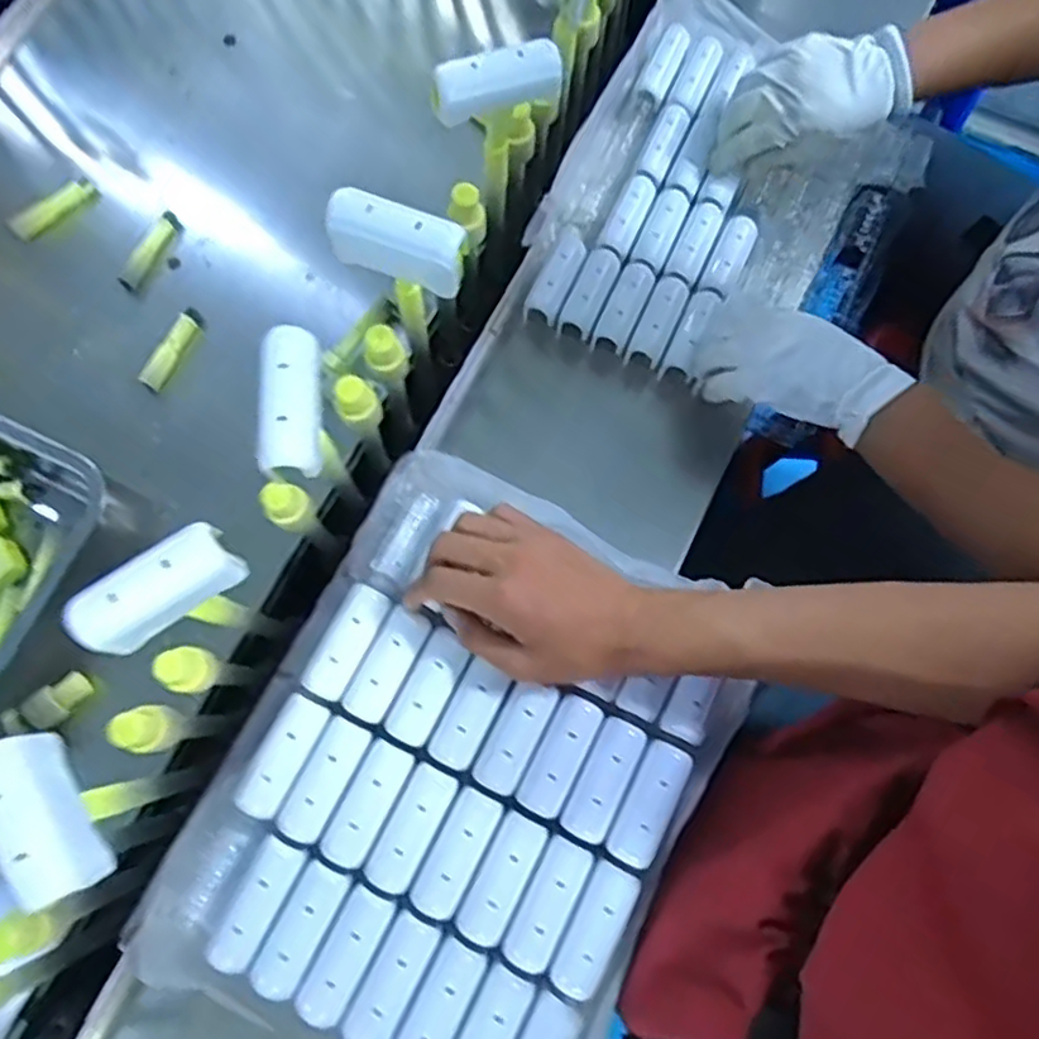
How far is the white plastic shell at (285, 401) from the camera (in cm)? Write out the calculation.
Edge pixels: (289, 325), (289, 469)
Actual span ~ 7.5 cm
Apparent span = 469 - 325 = 144 px
Focal length ~ 770 px
Distance from the camera = focal length * actual span / apparent span = 770 * 7.5 / 144 = 40.1 cm
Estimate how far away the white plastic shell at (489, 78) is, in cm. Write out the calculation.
Edge pixels: (434, 96), (562, 69)
Actual span ~ 7.8 cm
Apparent span = sqrt((562 - 434)**2 + (96 - 69)**2) = 131 px
Distance from the camera = focal length * actual span / apparent span = 770 * 7.8 / 131 = 45.8 cm
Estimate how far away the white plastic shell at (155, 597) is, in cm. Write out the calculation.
Edge pixels: (74, 642), (222, 545)
Actual span ~ 8.7 cm
Apparent span = sqrt((222 - 74)**2 + (642 - 545)**2) = 177 px
Distance from the camera = focal length * actual span / apparent span = 770 * 8.7 / 177 = 37.8 cm
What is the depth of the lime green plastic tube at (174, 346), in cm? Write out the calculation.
Edge pixels: (197, 312), (145, 387)
Actual span ~ 8.0 cm
Apparent span = sqrt((197 - 145)**2 + (387 - 312)**2) = 91 px
Distance from the camera = focal length * actual span / apparent span = 770 * 8.0 / 91 = 67.7 cm
